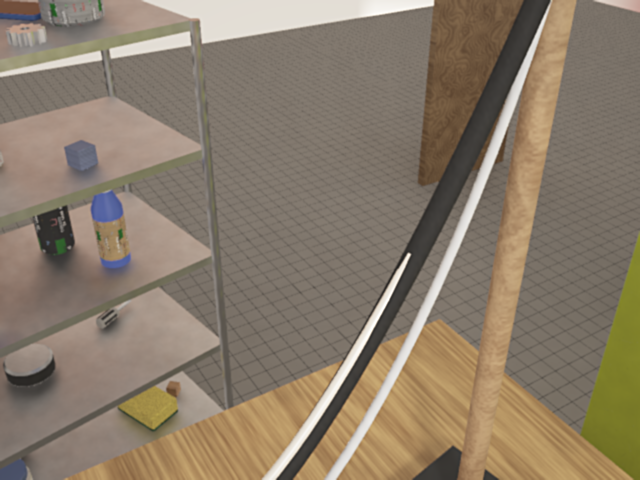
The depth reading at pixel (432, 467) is 56.6 cm.
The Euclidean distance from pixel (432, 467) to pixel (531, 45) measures 36.6 cm.
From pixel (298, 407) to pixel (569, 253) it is 196.7 cm.
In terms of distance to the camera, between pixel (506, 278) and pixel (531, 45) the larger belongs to pixel (506, 278).
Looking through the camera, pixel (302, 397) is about 65.2 cm away.
